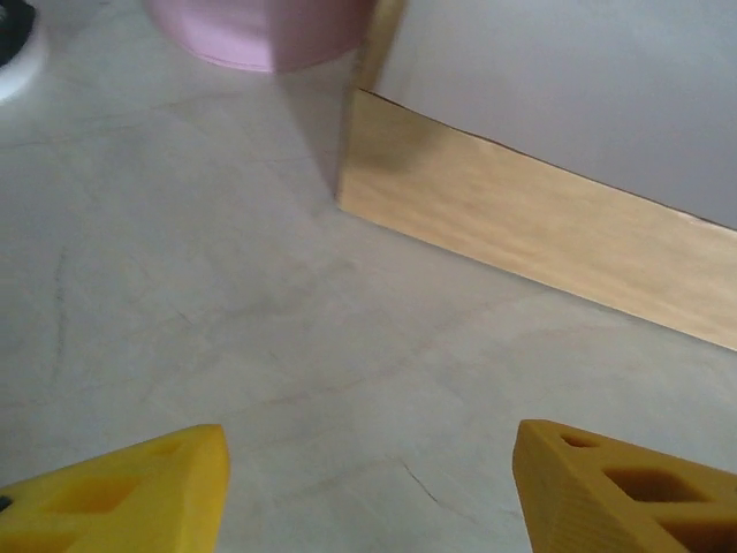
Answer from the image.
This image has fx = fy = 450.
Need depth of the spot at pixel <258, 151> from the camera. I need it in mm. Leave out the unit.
168

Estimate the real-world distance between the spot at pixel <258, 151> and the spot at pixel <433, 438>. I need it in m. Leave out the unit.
0.117

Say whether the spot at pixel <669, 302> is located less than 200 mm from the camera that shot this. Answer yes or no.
Yes.

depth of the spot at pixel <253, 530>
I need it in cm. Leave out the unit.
12.5

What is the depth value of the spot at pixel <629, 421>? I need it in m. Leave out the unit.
0.147

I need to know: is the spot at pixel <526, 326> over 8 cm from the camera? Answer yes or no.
Yes.

